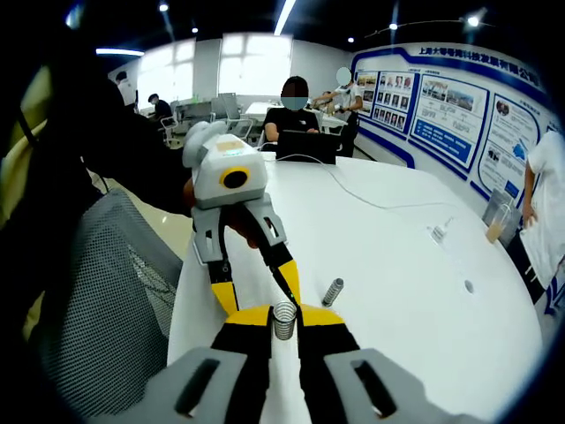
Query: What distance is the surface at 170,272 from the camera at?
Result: approximately 25.4 centimeters
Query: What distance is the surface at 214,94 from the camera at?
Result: approximately 349.1 centimeters
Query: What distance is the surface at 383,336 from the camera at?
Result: approximately 20.0 centimeters
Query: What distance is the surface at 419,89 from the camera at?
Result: approximately 166.4 centimeters
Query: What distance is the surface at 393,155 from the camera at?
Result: approximately 264.0 centimeters
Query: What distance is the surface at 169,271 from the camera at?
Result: approximately 25.1 centimeters
